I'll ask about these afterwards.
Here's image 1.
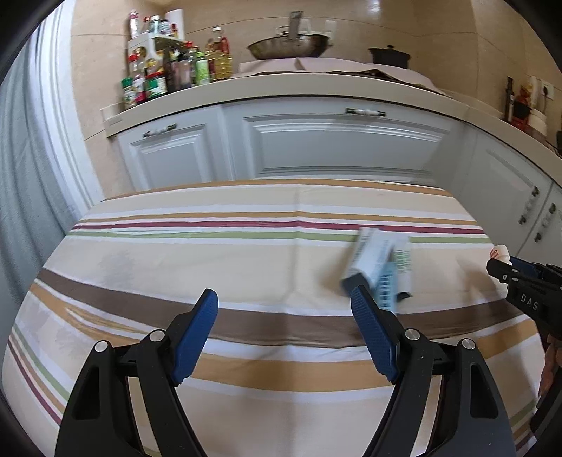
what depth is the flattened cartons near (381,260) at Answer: 17.8 cm.
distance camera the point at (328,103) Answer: 48.8 cm.
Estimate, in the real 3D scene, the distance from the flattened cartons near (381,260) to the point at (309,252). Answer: 7.4 cm.
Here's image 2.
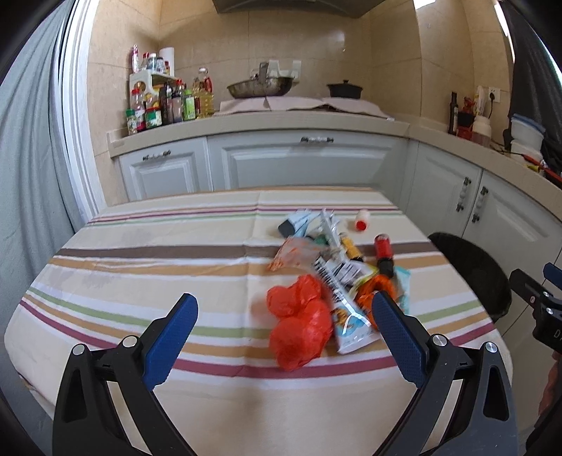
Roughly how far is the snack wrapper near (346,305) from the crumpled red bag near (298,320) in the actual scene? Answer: 5.3 cm.
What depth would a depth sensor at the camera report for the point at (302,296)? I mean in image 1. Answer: 18.0 cm.
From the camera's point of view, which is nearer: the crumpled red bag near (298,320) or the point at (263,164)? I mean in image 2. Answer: The crumpled red bag near (298,320).
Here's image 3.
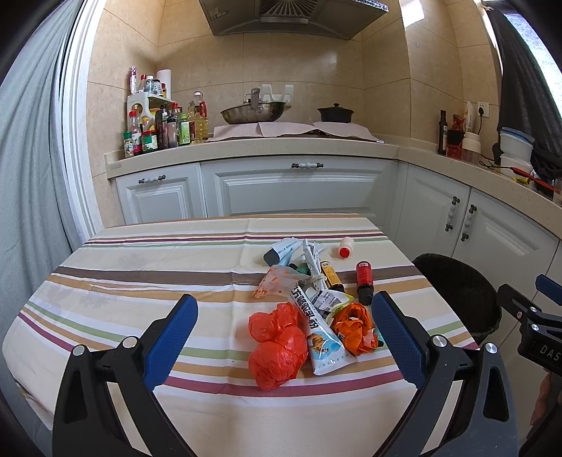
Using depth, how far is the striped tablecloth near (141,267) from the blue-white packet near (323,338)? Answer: 32.8 cm.
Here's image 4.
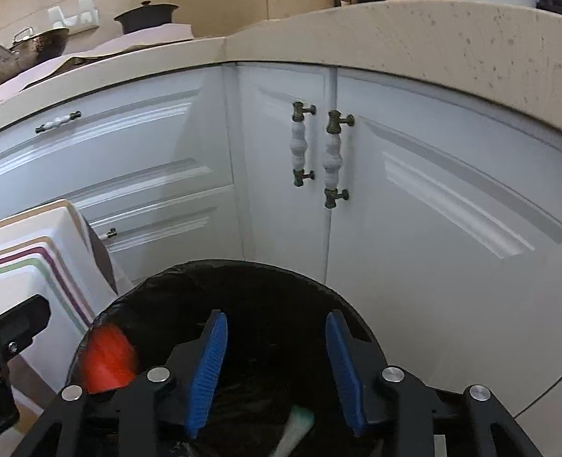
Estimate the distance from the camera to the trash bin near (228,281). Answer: 30.3 cm.
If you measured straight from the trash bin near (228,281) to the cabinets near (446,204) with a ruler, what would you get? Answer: 22.2 cm.
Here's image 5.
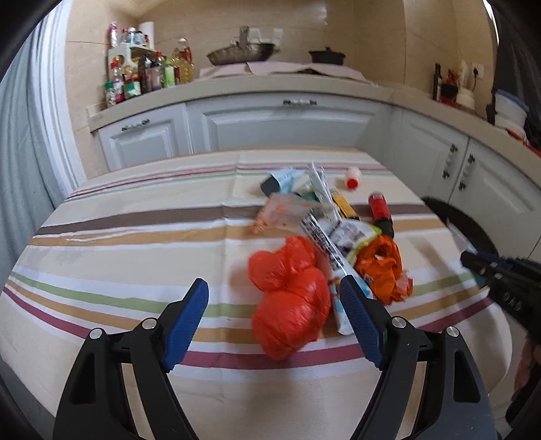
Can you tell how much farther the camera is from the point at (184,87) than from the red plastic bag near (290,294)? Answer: 40.3 cm.
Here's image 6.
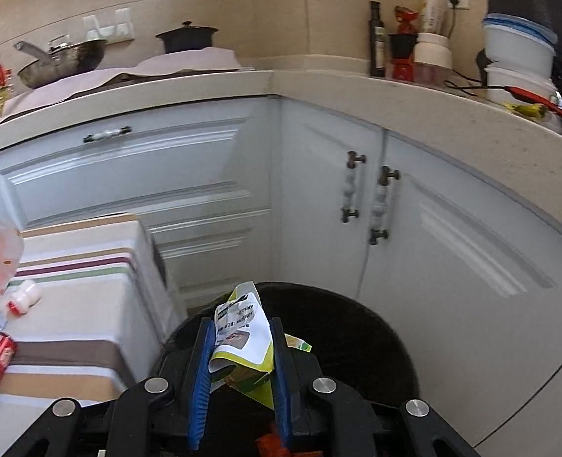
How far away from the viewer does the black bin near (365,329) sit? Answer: 34.3 cm.
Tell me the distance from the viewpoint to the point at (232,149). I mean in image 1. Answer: 58.3 cm.
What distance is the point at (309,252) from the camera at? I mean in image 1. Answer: 22.0 cm.
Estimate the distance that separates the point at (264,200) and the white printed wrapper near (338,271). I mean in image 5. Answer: 15.4 cm.
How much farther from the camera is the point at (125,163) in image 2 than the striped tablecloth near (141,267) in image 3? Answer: 32.1 cm.
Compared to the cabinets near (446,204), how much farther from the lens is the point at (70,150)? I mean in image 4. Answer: 32.4 cm.
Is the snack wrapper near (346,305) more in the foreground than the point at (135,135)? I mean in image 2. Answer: Yes.
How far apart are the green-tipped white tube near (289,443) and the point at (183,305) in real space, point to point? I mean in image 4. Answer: 20.1 cm.
